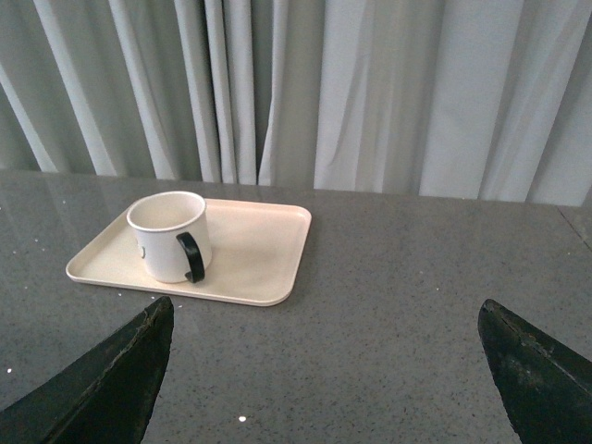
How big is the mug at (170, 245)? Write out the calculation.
Physical size ≈ 11.7 cm
Edges: (164, 193), (175, 282)
Apparent size = √((175 − 164)² + (282 − 193)²) = 90 px
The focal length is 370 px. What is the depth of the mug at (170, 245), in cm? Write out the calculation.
Depth = focal length × physical size / apparent size = 370 × 11.7 / 90 = 48.1 cm
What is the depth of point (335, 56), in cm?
52.7
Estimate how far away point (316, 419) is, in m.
0.316
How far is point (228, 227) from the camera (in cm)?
57.9
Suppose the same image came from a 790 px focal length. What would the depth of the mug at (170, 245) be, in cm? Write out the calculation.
Depth = focal length × physical size / apparent size = 790 × 11.7 / 90 = 102.7 cm
